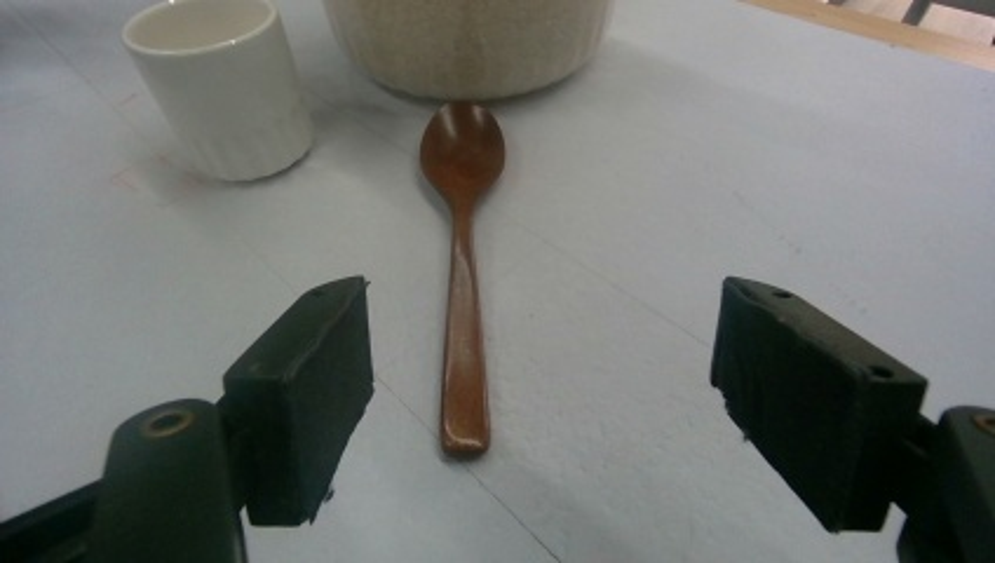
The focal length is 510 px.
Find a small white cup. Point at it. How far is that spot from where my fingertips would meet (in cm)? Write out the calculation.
Where the fingertips would meet: at (536, 310), depth: about 11.2 cm
Small white cup: at (221, 80), depth: about 21.0 cm
Forward = object depth - fingertip depth = 21.0 - 11.2 = 9.8 cm
Right of the fingertips: about -12.3 cm
Down from the fingertips: about -8.9 cm
Distance = sqrt(forward^2 + right^2 + down^2) = sqrt(9.8^2 + (-12.3)^2 + (-8.9)^2) = 18.1 cm
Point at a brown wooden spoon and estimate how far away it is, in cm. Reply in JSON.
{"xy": [463, 261], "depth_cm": 20.8}
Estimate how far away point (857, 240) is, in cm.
22.2
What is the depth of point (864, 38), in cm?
34.6
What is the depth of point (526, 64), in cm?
26.6
